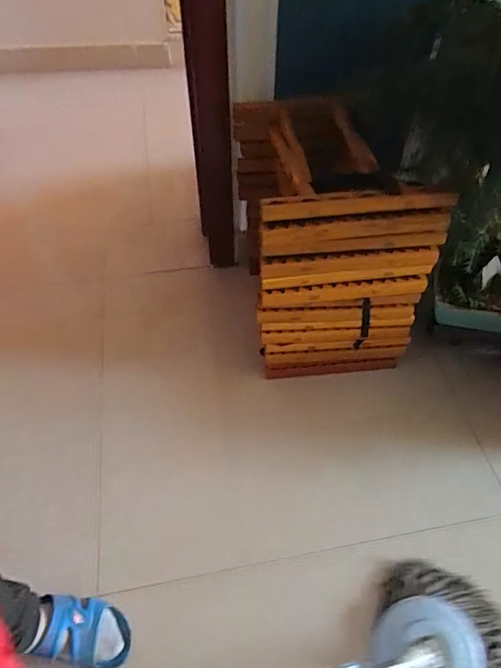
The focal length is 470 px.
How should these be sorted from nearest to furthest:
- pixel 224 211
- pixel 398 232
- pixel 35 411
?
1. pixel 398 232
2. pixel 35 411
3. pixel 224 211

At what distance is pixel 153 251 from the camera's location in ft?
5.190

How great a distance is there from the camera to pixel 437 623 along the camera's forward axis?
2.458 ft

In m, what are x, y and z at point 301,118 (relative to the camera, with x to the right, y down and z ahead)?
(0.104, -0.434, 0.949)

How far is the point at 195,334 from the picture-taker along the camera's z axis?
4.739 feet

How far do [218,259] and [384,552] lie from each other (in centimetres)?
93.1

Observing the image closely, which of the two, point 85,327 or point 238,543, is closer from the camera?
point 238,543

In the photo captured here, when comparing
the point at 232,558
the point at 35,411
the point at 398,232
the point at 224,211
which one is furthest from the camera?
the point at 224,211

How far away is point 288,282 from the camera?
842 mm

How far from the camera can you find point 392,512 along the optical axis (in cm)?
91.8

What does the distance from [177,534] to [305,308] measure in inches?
20.15

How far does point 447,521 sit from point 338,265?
55.0 centimetres

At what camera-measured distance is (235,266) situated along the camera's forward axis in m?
1.329

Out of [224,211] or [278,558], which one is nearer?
[278,558]

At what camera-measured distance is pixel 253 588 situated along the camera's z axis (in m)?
0.832

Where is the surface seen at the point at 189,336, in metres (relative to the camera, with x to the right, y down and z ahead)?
(-0.186, 0.007, 1.448)

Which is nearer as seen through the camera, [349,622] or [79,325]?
[349,622]

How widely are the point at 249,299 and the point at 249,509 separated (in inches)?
23.68

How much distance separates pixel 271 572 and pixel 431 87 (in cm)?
95.0

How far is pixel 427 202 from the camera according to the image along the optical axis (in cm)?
75.3

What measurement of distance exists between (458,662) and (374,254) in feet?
2.203

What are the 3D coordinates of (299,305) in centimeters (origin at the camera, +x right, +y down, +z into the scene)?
(9.5, -5.5, 90.5)

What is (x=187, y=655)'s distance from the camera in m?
0.770
